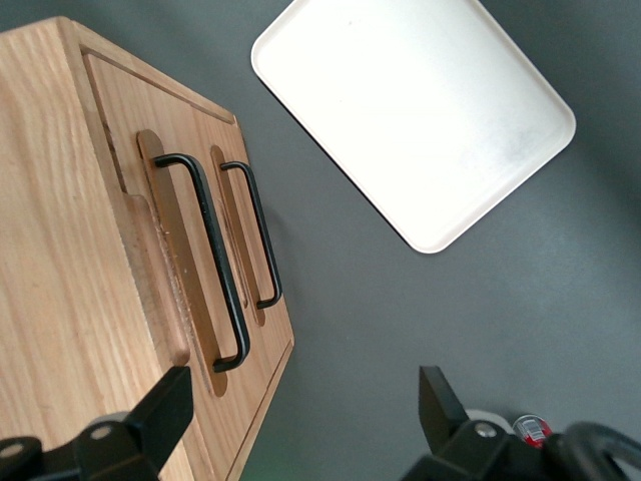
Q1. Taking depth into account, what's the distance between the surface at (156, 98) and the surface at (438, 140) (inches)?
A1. 14.0 inches

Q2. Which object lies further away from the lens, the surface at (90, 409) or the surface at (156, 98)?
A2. the surface at (156, 98)

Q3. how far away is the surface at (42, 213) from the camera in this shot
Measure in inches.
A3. 9.1 inches

